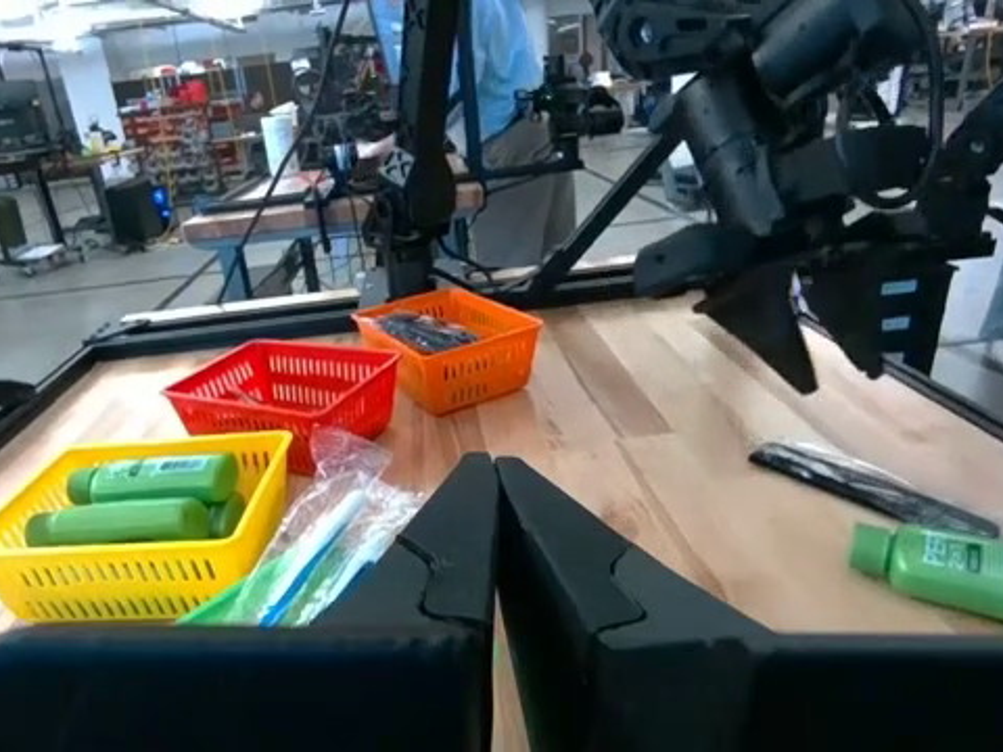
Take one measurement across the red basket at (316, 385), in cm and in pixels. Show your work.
Actual size: about 16.4 cm
Opposite edges: (165, 395), (390, 415)
Size in the image = sqrt((390 - 165)^2 + (415 - 395)^2) = 226 px
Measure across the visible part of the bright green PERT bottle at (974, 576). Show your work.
Actual size: about 3.2 cm
Opposite edges: (967, 611), (983, 539)
Size in the image = sqrt((983 - 967)^2 + (611 - 539)^2) = 74 px
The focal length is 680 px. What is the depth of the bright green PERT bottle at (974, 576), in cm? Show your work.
Depth = focal length * actual size / size in the image = 680 * 3.2 / 74 = 29.4 cm
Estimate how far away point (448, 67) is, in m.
0.63
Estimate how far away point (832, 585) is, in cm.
32.1
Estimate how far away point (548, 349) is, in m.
0.64
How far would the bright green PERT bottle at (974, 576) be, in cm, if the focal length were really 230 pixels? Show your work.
Depth = focal length * actual size / size in the image = 230 * 3.2 / 74 = 9.9 cm
